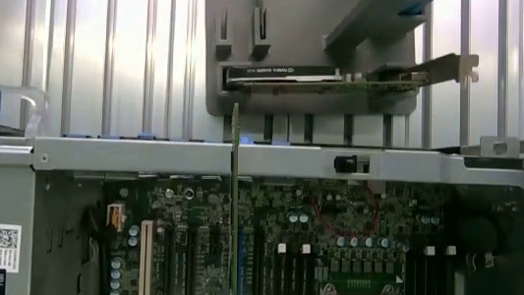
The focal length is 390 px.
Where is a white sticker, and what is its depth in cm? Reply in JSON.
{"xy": [10, 233], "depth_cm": 20.9}
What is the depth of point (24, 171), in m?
0.209
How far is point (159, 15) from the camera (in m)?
0.381
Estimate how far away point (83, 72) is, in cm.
37.6
